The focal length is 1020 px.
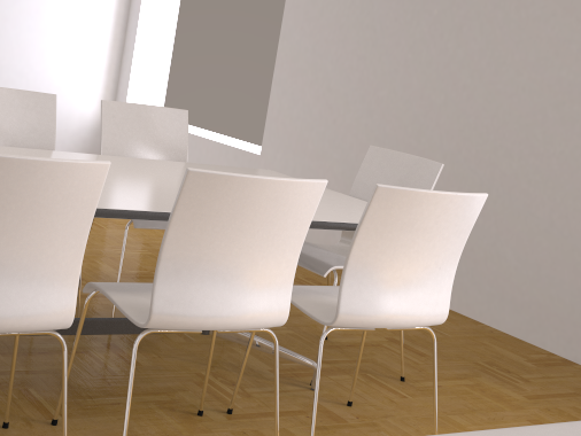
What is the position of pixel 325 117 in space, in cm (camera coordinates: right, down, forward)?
(24, -68, 692)

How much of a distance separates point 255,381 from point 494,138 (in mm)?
2354

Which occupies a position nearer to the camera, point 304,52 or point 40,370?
point 40,370

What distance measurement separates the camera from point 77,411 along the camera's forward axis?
11.1ft

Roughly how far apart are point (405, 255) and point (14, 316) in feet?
4.22

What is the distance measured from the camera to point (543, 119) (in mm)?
5422

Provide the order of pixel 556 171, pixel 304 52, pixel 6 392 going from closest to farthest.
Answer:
pixel 6 392
pixel 556 171
pixel 304 52

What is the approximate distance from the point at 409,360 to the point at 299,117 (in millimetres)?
2837

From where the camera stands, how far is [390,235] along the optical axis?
321cm

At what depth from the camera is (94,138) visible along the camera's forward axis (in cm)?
950

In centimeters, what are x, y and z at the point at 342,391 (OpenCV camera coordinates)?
(20, 68, 410)

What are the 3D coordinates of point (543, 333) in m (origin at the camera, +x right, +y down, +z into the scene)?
(1.29, 0.58, 5.38)

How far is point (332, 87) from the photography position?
22.5 ft

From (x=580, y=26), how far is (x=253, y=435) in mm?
2940

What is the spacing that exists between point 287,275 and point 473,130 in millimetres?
3019

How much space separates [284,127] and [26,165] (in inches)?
195

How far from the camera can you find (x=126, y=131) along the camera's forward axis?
15.8ft

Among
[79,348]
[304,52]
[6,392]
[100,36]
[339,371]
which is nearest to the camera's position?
[6,392]

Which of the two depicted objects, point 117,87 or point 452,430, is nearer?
point 452,430

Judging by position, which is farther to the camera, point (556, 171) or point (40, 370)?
point (556, 171)

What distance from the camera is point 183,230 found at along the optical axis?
2.79 m

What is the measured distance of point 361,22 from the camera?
21.8ft

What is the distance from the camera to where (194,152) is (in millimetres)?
8297
